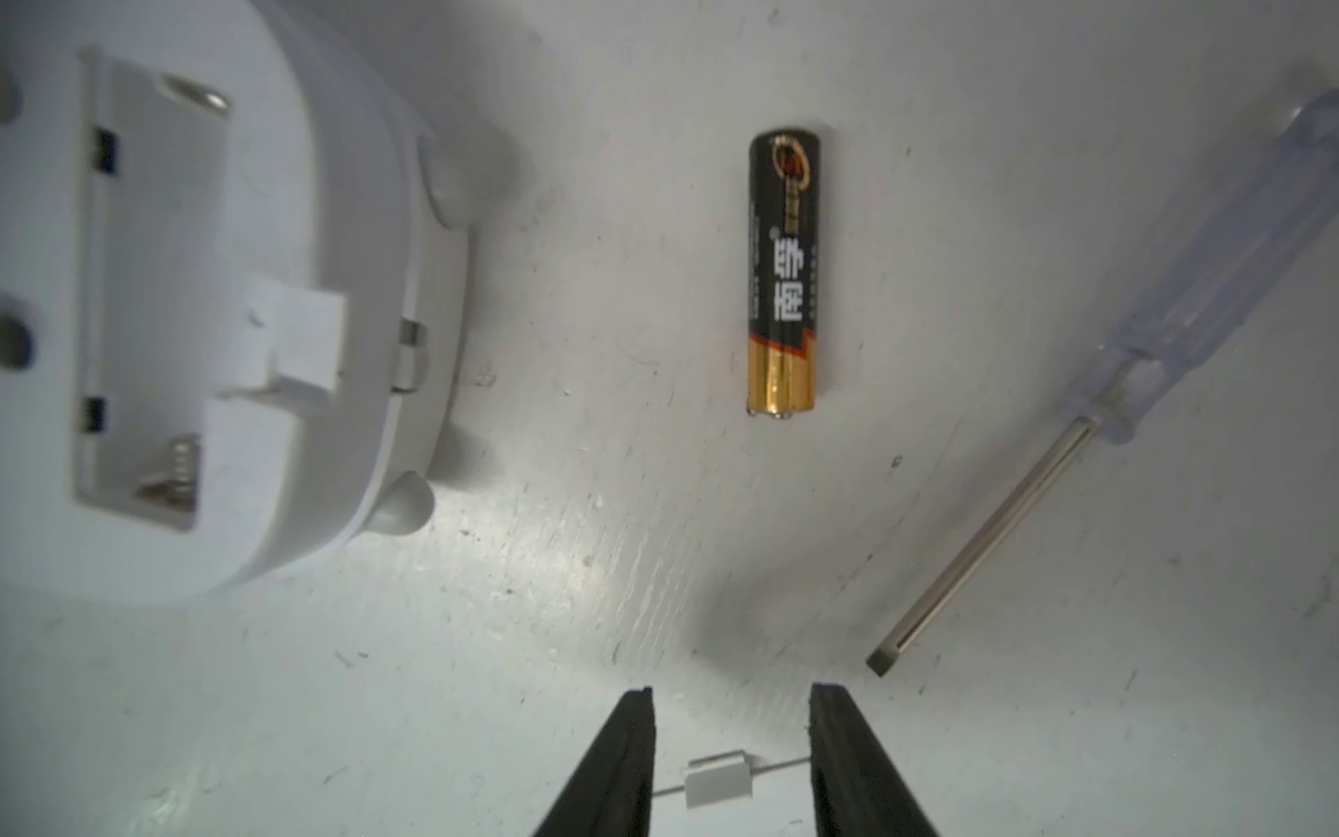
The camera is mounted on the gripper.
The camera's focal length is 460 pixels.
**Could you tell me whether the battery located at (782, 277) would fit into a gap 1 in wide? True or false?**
True.

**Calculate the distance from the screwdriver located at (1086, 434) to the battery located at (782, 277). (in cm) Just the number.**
7.9

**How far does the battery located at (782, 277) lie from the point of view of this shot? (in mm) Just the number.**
92

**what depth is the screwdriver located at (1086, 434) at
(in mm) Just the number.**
107

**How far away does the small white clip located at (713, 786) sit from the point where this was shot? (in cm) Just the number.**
12.0

